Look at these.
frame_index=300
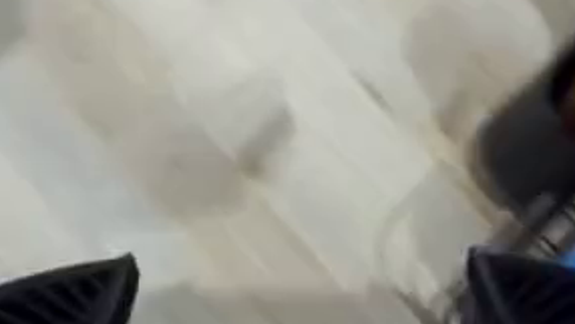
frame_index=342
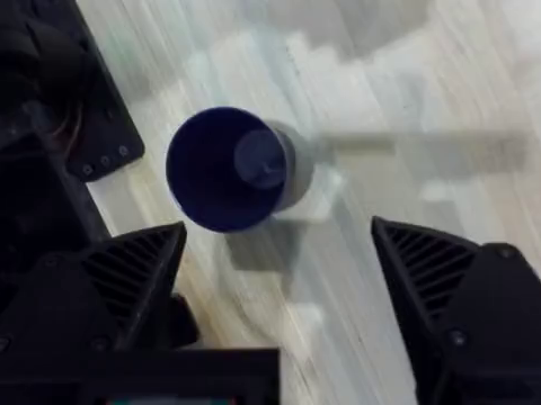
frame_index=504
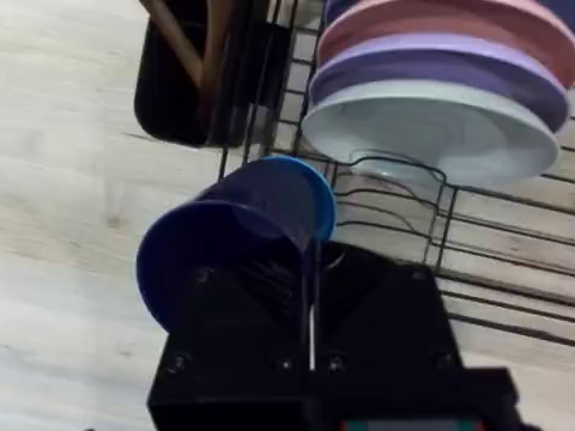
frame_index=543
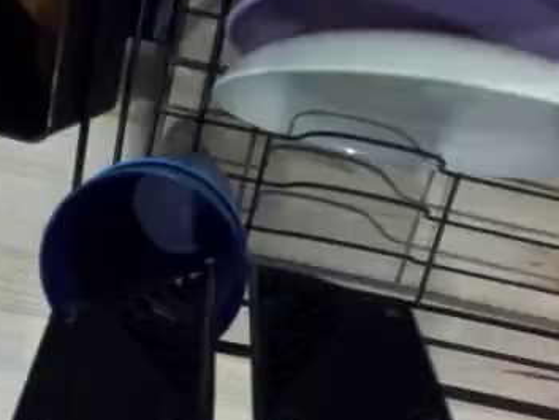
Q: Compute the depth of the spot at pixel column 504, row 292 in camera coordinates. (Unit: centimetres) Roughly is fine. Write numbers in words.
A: Thirty-eight centimetres.
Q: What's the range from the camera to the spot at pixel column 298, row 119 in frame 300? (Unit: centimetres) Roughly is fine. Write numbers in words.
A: Forty-three centimetres.
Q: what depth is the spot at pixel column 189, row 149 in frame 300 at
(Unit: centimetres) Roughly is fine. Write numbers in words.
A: Forty-two centimetres.
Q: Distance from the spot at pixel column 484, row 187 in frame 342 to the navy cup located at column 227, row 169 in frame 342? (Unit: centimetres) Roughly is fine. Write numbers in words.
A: Twenty centimetres.
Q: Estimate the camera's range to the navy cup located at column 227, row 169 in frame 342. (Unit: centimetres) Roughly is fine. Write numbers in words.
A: Thirty-four centimetres.
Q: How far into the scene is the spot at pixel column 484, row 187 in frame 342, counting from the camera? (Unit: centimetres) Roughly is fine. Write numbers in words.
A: Thirty-one centimetres.
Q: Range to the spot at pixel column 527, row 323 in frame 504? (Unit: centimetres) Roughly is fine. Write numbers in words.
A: Forty-one centimetres.
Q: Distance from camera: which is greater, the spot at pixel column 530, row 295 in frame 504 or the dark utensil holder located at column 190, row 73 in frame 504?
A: The spot at pixel column 530, row 295 in frame 504.
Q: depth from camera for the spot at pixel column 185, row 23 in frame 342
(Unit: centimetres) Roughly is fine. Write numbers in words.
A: Thirty-five centimetres.
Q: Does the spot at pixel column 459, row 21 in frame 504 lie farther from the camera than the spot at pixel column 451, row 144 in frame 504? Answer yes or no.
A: No.
